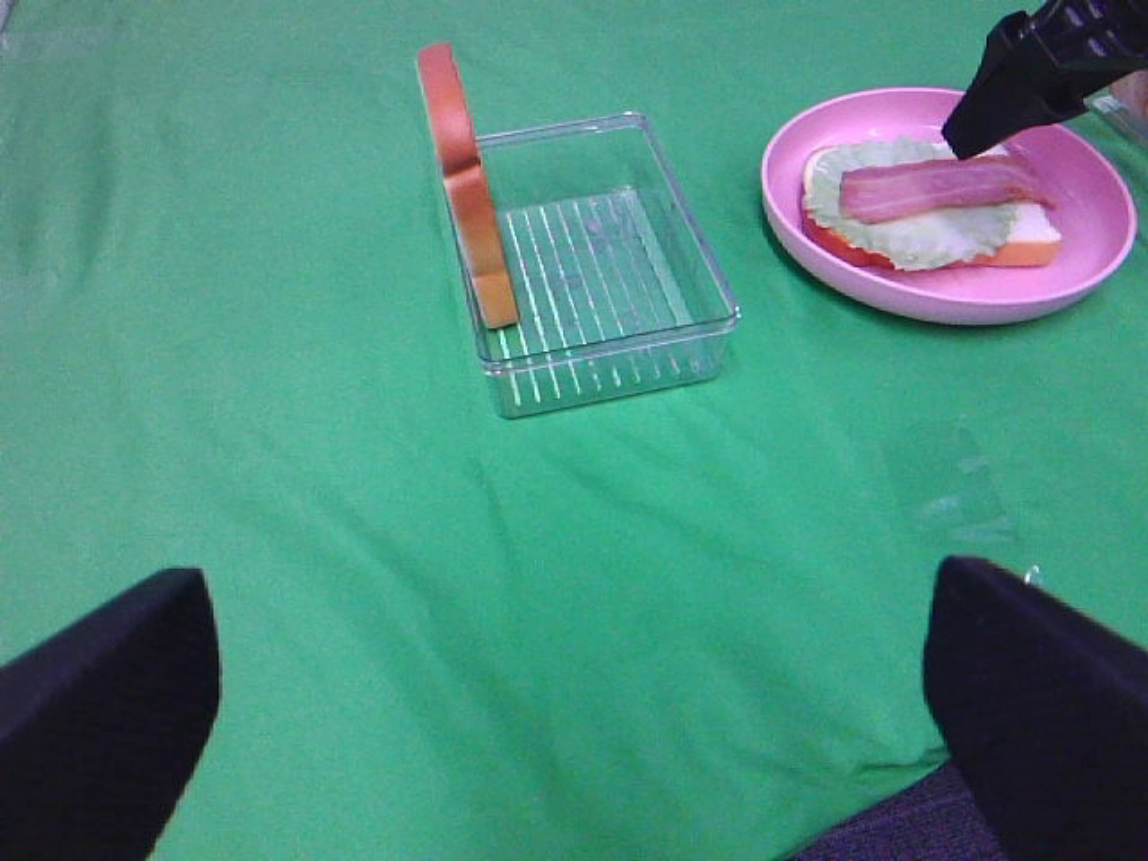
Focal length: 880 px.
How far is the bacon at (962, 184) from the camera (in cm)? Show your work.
True span ≈ 11.4 cm
Edges: (841, 197), (1036, 177)
Apparent span = √((1036 - 841)² + (197 - 177)²) = 196 px
Distance = focal length · true span / apparent span = 880 · 11.4 / 196 = 51.2 cm
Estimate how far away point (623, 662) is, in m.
0.374
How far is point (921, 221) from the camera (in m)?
0.503
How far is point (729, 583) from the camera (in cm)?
39.6
